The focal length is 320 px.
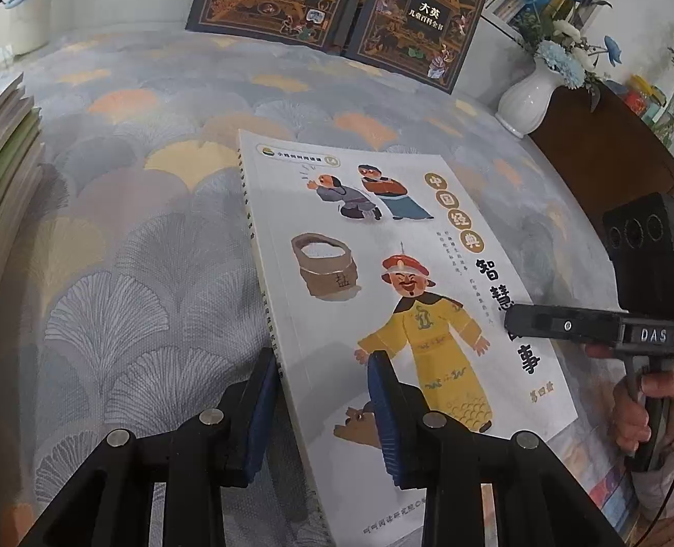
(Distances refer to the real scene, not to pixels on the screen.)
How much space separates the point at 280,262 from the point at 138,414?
90 mm

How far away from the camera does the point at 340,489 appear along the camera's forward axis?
99mm

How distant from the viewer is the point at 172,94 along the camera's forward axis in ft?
0.626

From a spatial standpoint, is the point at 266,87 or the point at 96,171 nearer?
the point at 96,171

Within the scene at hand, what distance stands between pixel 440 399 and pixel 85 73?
14.80 inches

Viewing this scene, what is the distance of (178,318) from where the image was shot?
0.113 metres

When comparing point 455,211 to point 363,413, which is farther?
point 455,211

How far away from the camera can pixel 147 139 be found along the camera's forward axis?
0.513 feet

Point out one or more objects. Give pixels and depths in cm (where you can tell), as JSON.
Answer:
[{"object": "fan-patterned cloth", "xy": [144, 269], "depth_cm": 11.7}, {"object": "white vase", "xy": [527, 99], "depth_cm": 45.3}, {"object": "thin white picture book", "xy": [376, 243], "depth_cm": 17.4}, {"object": "dark wooden cabinet", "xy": [606, 155]}]

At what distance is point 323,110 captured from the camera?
244 mm

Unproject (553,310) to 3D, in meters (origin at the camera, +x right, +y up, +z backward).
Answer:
(0.129, -0.022, -0.155)

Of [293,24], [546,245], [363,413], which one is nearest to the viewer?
[363,413]

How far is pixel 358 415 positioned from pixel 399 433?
4.5 cm

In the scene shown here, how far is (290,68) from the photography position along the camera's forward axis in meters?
0.283

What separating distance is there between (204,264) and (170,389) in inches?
2.23

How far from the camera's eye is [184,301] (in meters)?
0.118

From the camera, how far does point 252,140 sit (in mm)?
186

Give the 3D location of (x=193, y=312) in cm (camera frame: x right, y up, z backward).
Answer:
(-5.8, -1.6, -11.8)
